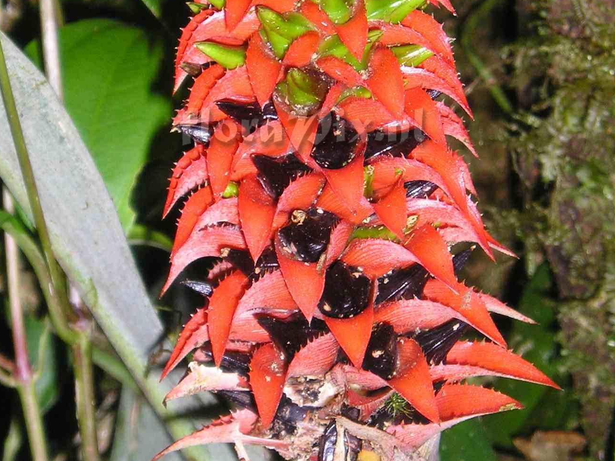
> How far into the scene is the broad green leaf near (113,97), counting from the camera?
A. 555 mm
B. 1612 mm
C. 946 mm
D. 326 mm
D. 326 mm
